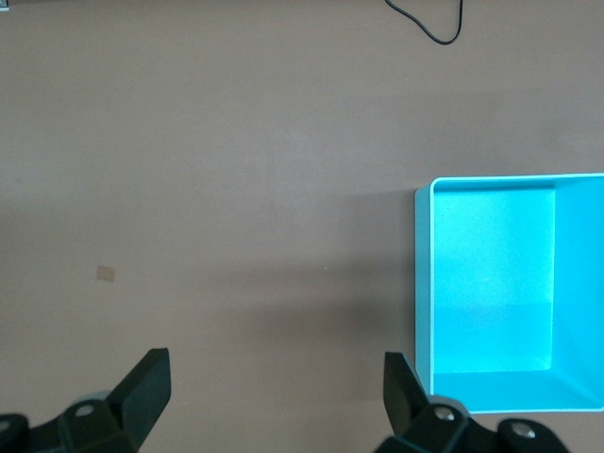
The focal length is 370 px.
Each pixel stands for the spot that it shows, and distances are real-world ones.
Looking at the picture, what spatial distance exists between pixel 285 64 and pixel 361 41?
4.73 inches

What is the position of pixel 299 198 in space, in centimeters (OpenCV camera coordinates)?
(-0.7, -4.5, 56.5)

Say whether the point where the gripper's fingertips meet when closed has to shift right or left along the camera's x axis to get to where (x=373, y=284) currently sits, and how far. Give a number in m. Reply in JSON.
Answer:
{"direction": "right", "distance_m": 0.119}

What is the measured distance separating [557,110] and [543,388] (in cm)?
41.5

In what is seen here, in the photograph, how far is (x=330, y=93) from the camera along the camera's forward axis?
55.4 cm

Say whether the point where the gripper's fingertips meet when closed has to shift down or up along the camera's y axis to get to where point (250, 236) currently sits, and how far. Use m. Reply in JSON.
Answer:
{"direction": "up", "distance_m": 0.047}

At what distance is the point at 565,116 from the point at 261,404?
25.75 inches

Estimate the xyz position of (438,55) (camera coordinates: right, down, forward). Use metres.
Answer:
(0.203, -0.261, 0.548)

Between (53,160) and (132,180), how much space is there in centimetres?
12.9

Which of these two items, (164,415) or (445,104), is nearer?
(445,104)

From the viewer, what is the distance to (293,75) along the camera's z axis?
0.552 m

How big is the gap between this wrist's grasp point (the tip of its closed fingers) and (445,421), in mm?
81

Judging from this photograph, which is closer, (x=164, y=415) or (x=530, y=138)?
(x=530, y=138)

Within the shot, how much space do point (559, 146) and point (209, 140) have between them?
21.12 inches

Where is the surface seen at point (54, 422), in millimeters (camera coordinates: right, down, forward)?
(-73, 57, 106)

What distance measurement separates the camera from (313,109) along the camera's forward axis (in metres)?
0.556

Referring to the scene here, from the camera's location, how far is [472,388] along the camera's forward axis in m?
0.537

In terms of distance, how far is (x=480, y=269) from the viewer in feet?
1.858

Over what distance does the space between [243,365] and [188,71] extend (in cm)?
46.8

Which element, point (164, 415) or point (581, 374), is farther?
point (164, 415)

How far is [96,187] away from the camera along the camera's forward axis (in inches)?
22.34

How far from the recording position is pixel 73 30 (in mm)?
552

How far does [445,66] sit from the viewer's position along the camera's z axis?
1.801 ft

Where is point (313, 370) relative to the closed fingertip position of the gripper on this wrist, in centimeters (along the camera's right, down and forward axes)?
(2.6, 16.8, 41.9)

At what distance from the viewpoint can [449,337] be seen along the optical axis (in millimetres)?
574
